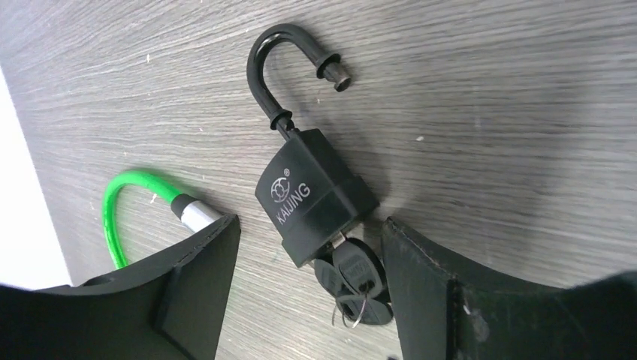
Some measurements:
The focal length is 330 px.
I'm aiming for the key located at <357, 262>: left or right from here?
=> Right
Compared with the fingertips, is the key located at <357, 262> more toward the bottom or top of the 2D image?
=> Bottom
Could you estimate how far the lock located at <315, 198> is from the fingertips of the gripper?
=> Roughly 1.5 cm
